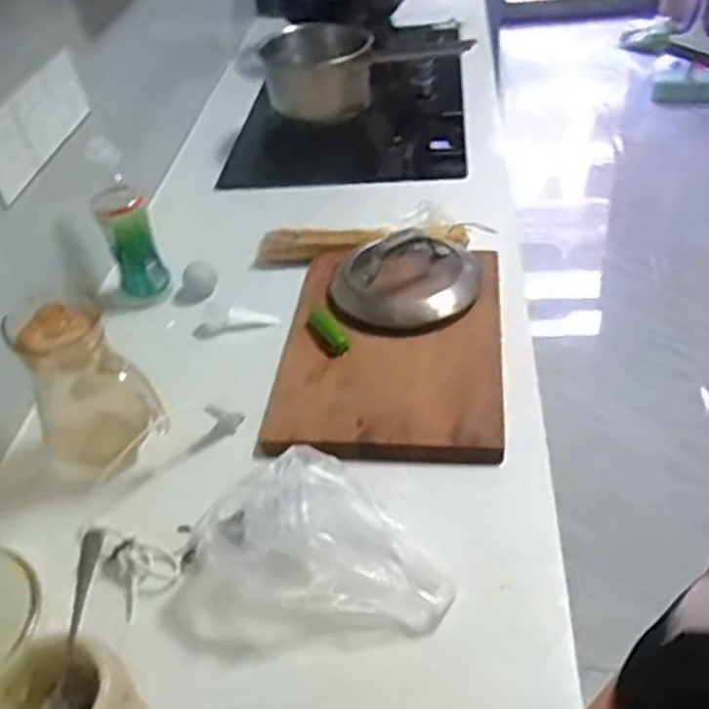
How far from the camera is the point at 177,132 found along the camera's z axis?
1715mm

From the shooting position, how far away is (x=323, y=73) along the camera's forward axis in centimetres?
122.2

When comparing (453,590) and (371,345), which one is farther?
(371,345)

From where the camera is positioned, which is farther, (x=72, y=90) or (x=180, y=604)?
(x=72, y=90)

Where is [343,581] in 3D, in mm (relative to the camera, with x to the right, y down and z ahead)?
(-10, 193, 621)

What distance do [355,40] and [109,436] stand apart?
0.881 metres

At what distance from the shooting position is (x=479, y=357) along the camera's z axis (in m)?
0.852

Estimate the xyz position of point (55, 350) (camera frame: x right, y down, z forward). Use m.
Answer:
(-0.283, -0.004, 0.692)

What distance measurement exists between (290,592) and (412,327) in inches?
14.83

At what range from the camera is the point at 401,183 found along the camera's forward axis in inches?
48.35

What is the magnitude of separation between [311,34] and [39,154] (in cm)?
59.1

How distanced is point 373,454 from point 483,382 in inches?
6.39

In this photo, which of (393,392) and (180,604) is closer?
(180,604)

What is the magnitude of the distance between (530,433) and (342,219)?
62.9cm

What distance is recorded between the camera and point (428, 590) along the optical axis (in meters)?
0.637

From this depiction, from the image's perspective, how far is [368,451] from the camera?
0.756 m

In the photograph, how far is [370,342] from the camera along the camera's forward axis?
0.868 meters

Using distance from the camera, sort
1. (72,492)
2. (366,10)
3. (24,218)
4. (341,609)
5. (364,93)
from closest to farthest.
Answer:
(341,609) < (72,492) < (24,218) < (364,93) < (366,10)

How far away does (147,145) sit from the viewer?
1612 millimetres

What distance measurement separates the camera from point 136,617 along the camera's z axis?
655 mm

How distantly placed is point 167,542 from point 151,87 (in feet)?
4.140

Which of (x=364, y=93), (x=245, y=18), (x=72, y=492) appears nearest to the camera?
(x=72, y=492)

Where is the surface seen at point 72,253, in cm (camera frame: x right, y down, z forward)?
(-37.8, -13.6, 98.1)
